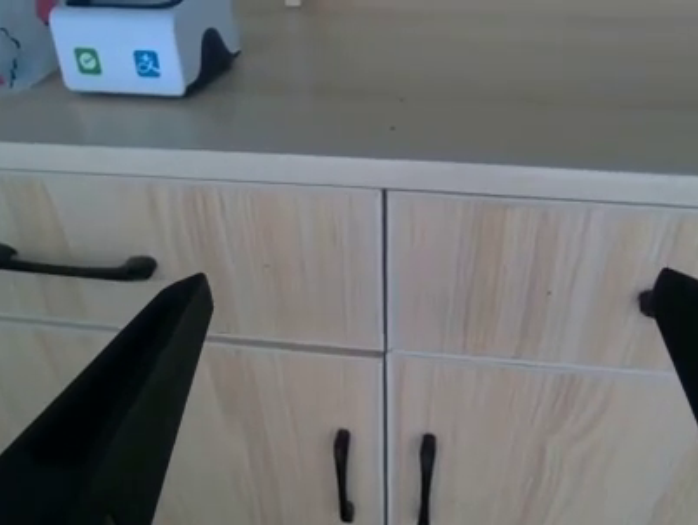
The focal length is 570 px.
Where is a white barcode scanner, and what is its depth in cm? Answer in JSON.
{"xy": [139, 46], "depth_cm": 38.6}
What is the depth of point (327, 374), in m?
0.462
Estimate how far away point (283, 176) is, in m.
0.351
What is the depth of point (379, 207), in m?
0.357
